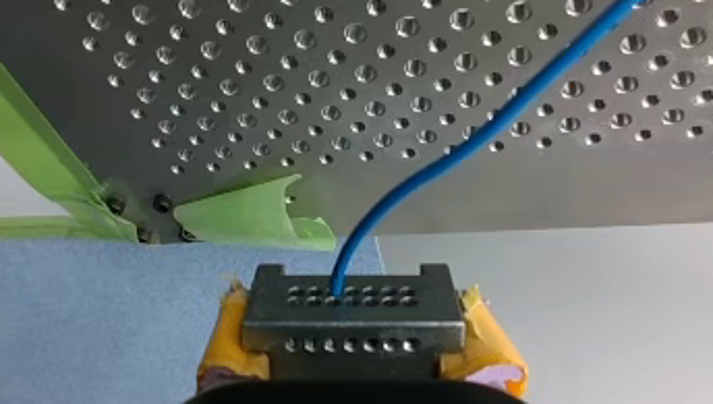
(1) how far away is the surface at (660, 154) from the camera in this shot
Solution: 28.4 centimeters
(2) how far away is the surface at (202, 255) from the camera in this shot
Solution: 42.9 centimeters
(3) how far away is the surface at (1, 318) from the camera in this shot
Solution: 47.8 centimeters
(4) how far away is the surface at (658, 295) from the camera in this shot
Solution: 58.1 centimeters
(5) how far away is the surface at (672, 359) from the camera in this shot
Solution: 61.6 centimeters
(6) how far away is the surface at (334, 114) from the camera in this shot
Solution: 28.5 centimeters
